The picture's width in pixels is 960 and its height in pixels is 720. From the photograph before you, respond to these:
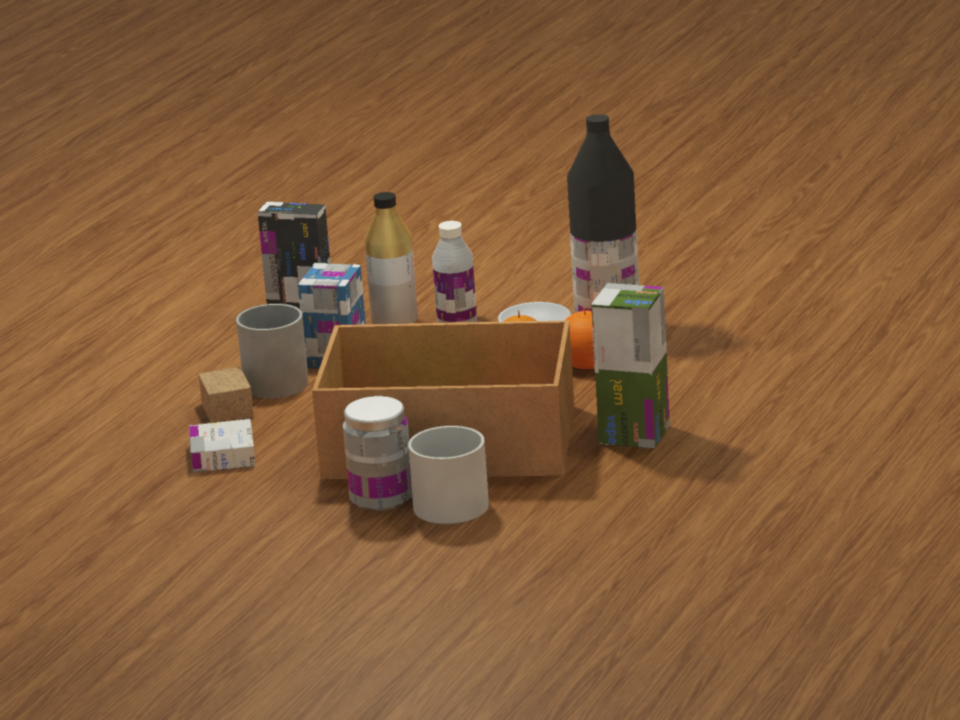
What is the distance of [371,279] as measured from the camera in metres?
4.152

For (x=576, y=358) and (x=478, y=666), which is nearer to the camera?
(x=478, y=666)

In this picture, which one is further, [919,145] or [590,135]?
[919,145]

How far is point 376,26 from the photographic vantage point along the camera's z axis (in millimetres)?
5459

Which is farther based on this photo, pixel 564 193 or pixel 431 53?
pixel 431 53

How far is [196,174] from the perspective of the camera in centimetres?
481.6

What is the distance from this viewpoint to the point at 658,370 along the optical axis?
3.788 metres

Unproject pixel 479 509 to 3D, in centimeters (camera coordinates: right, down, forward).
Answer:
(-0.1, 17.8, 366.0)

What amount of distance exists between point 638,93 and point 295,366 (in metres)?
1.223

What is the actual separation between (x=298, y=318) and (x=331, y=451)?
29.5 centimetres

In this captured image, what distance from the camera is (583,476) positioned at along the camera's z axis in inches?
147.36

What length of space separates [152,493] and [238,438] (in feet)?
0.447

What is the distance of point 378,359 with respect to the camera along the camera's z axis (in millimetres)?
3924

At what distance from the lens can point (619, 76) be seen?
5.119m

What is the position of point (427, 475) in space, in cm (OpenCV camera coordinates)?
(-6.2, 13.6, 363.2)

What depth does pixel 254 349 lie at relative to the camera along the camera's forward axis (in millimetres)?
3992

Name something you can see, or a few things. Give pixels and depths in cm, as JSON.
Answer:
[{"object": "bottle", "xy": [390, 265], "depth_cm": 413.0}]

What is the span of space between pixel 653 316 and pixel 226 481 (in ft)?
1.852
